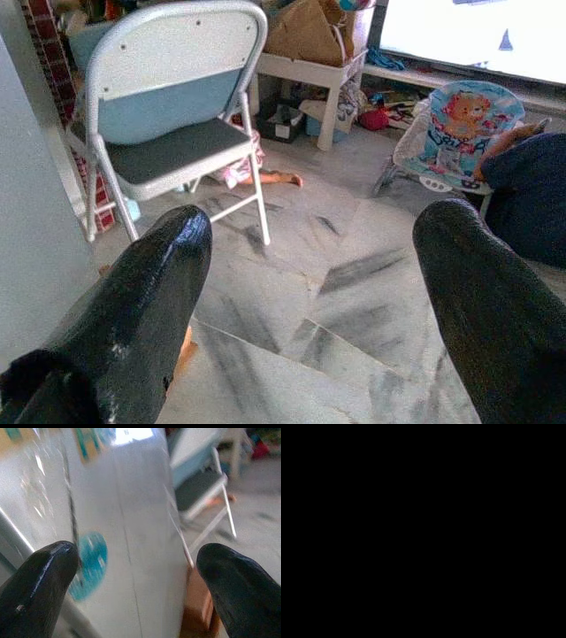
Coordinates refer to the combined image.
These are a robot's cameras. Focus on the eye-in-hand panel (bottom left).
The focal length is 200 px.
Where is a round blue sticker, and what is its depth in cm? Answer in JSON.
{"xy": [89, 563], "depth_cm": 22.3}
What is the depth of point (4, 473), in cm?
13.9
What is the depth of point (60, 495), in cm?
18.2
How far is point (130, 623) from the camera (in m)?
0.326
